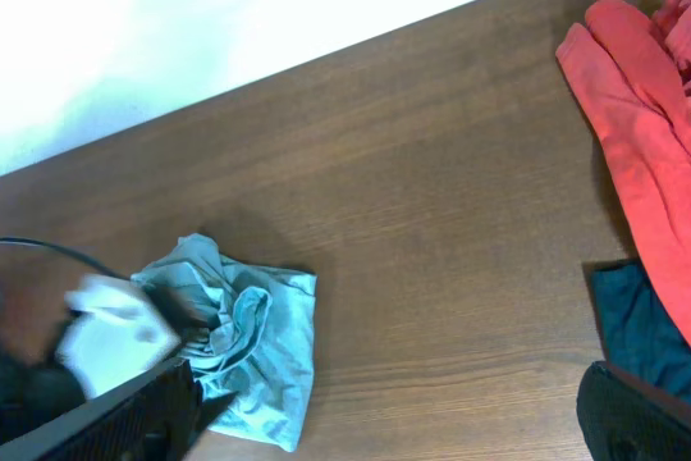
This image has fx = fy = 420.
**vertical gripper-frame offset to the salmon-pink cloth garment located at column 682, row 77?**
0.041 m up

